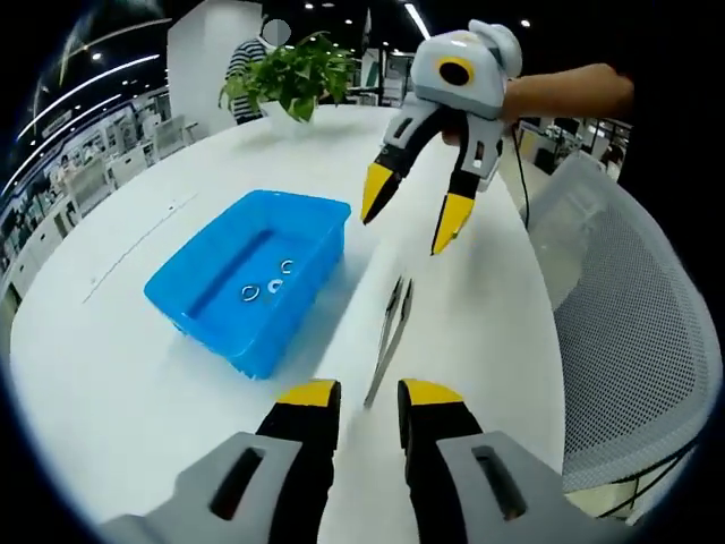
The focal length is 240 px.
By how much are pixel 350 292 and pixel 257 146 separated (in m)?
0.606

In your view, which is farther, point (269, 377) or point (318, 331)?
point (318, 331)

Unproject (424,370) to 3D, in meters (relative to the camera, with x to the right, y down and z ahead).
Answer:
(0.042, 0.071, 0.162)

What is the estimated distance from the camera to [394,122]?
0.178 metres

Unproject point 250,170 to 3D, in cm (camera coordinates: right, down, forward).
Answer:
(-24.3, -21.4, 42.5)

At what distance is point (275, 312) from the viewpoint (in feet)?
0.444

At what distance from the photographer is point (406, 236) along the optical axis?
27.8 centimetres

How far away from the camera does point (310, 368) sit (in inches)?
6.22

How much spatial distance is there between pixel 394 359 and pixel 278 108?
0.719m

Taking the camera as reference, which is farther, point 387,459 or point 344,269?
point 344,269

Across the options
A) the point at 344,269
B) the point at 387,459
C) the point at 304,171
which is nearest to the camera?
the point at 387,459

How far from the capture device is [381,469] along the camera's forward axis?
0.358ft

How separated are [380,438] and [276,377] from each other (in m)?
0.082

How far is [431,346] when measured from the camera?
17.7 centimetres

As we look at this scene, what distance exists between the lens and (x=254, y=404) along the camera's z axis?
5.22 inches

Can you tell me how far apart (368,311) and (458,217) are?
0.104m

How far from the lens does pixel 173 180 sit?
16.59 inches

